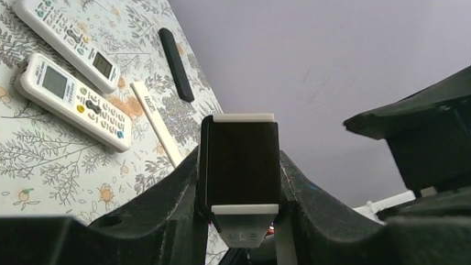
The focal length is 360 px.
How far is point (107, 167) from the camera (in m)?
0.380
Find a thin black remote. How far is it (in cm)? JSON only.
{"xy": [177, 70], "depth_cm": 65.1}
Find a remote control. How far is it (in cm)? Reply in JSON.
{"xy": [43, 82], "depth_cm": 32.2}
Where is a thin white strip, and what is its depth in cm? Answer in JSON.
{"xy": [140, 91], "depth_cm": 50.8}
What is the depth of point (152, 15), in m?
0.690
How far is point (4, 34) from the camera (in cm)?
33.5
